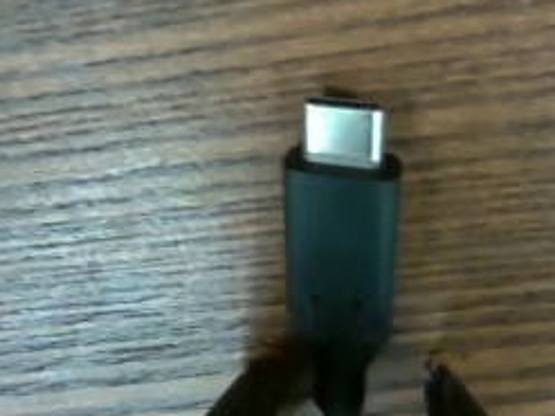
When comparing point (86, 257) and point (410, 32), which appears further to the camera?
point (86, 257)

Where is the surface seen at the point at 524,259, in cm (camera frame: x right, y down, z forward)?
(2.9, 0.6, 8.3)

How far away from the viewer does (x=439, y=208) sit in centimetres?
8.0

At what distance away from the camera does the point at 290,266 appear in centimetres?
8.3

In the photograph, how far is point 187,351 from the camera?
97mm

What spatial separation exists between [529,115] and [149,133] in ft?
0.133

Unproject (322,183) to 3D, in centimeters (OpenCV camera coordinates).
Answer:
(0.5, -0.3, 7.6)

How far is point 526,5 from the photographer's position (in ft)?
0.219

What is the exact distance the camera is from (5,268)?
9.3 cm

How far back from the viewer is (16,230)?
0.090 m

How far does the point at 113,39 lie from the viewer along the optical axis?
75mm

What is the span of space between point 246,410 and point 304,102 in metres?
0.034

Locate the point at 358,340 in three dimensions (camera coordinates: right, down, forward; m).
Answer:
(0.010, 0.016, 0.087)

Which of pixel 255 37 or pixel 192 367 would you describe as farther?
pixel 192 367

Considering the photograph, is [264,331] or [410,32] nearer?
[410,32]

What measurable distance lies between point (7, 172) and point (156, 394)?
0.036 meters

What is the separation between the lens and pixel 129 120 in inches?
3.13

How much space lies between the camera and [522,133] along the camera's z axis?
0.074 metres

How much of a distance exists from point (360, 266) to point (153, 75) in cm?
3.0

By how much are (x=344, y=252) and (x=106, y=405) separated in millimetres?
44
